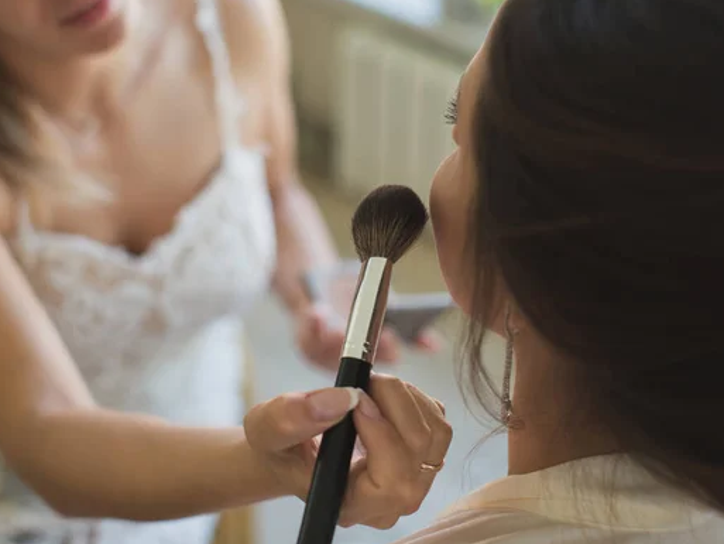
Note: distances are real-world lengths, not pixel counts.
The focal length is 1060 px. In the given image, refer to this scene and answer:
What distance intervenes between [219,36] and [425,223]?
0.54 meters

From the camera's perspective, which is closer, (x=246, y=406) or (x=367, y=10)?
(x=246, y=406)

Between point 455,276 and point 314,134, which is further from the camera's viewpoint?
point 314,134

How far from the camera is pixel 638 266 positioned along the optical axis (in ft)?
1.52

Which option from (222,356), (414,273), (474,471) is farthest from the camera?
(414,273)

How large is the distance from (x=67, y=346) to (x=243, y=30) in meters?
0.36

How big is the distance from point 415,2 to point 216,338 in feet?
3.65

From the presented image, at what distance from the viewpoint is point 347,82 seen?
2069mm

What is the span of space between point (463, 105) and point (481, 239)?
0.07 metres

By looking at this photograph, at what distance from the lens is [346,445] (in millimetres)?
533

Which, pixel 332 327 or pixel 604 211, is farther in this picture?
pixel 332 327

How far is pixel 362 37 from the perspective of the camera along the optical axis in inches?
79.7

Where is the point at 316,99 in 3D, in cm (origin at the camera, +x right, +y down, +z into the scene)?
(-10, -37, 227)

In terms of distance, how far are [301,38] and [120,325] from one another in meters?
1.41

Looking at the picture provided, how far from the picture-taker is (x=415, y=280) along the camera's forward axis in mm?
1925

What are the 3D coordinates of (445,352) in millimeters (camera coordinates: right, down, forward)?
(125, 121, 1595)

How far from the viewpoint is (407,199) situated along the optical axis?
0.57 meters

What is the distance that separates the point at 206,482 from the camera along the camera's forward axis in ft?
2.24

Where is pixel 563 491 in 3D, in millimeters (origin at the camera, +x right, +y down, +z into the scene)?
(104, 113, 546)

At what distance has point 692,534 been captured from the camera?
0.53 metres

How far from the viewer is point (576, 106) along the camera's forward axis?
452mm

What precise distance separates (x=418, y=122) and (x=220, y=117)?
3.18ft

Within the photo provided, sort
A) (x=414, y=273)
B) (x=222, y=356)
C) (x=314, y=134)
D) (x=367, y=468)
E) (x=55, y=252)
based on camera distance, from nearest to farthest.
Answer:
(x=367, y=468)
(x=55, y=252)
(x=222, y=356)
(x=414, y=273)
(x=314, y=134)
